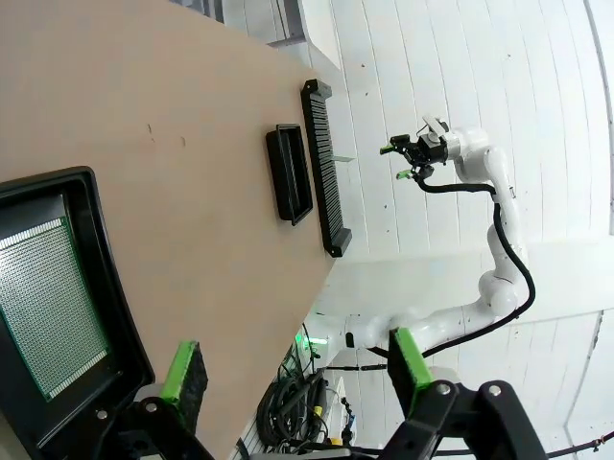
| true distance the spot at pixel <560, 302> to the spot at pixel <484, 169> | 1.63 m. |
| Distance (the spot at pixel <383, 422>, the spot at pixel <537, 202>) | 2.03 m. |
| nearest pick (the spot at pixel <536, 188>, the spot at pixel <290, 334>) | The spot at pixel <290, 334>. |
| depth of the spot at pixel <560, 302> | 1.82 m. |
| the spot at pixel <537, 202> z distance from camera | 1.82 m. |
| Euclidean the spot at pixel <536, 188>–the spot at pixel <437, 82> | 0.88 m. |
